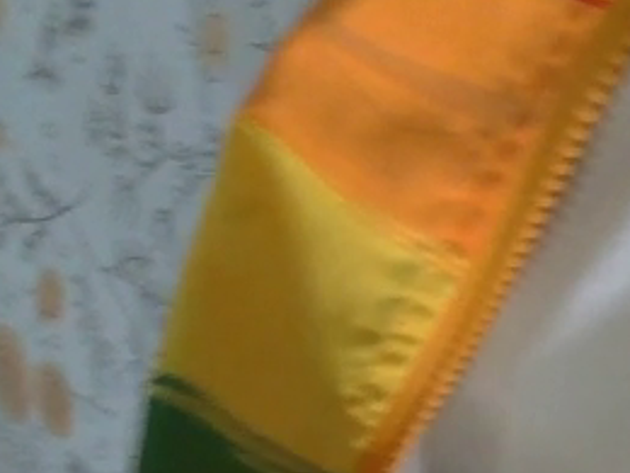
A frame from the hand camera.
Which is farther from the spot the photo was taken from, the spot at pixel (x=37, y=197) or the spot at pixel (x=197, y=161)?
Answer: spot at pixel (x=37, y=197)
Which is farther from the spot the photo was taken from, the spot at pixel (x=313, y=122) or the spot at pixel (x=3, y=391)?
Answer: spot at pixel (x=3, y=391)
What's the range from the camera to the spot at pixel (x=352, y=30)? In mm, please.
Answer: 182
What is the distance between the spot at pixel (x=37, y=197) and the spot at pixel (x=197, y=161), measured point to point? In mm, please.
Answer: 105
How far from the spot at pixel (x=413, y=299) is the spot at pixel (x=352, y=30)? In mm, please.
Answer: 51
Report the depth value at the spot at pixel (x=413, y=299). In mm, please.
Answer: 181
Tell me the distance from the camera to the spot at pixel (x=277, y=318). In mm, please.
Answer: 189
